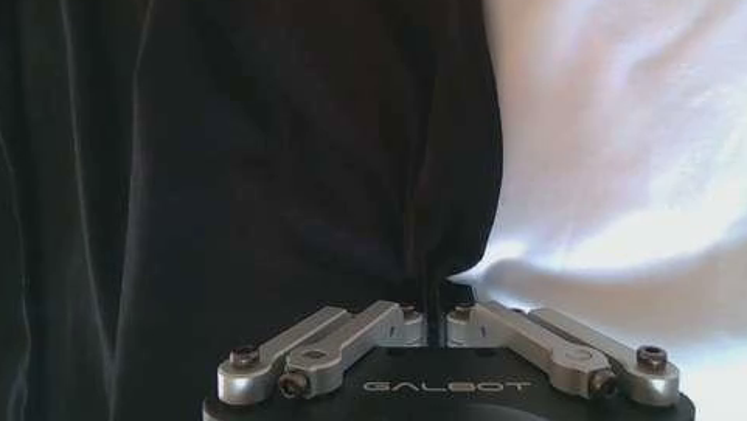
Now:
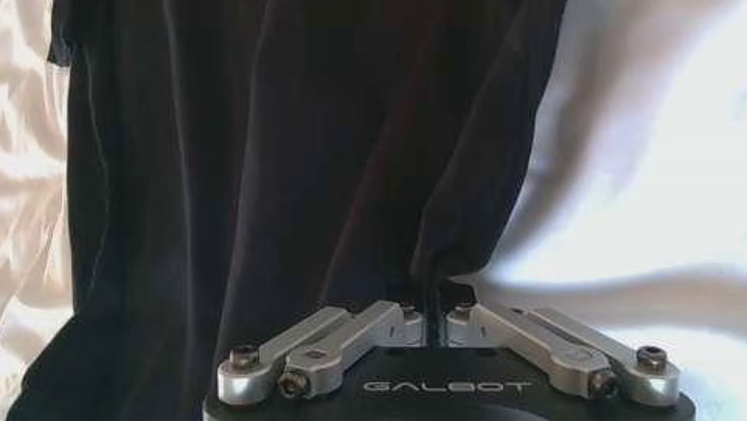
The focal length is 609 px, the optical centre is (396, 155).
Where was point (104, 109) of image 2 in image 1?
[8, 113]
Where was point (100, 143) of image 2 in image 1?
[4, 148]
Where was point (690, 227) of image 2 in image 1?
[516, 215]
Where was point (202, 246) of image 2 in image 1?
[99, 247]
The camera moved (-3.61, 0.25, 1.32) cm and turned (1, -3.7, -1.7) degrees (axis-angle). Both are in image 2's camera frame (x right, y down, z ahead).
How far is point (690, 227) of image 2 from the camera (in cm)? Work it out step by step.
Match in image 1: (516, 215)
Lens distortion: small
Corrected for the turn = (516, 215) rotated by (-1, 3.7, 1.7) degrees = (556, 231)
Parallax in x = 556 − 690 = -134 px
Pixels from centre = 556 − 396 = 160 px
Depth = (focal length × move right − pixels from centre × move ahead) ÷ parallax = (609 × (-3.61) − 160 × 1.32) ÷ (-134) = (-2198.49 − 211.2) ÷ (-134) = -2409.69 ÷ (-134) = 18.0 cm
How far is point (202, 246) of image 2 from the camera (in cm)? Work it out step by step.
Match in image 1: (99, 247)
Lens distortion: small
Corrected for the turn = (99, 247) rotated by (-1, 3.7, 1.7) degrees = (143, 247)
Parallax in x = 143 − 202 = -59 px
Pixels from centre = 143 − 396 = -253 px
Depth = (focal length × move right − pixels from centre × move ahead) ÷ parallax = (609 × (-3.61) − (-253) × 1.32) ÷ (-59) = (-2198.49 − (-333.96)) ÷ (-59) = -1864.53 ÷ (-59) = 31.6 cm
